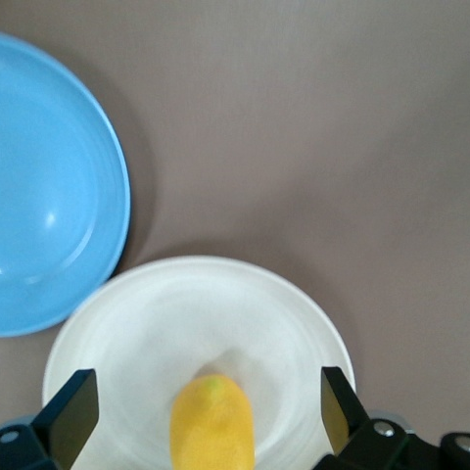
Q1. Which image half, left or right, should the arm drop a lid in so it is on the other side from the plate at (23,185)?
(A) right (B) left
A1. (A)

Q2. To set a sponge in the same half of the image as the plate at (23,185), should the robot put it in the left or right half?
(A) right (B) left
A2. (B)

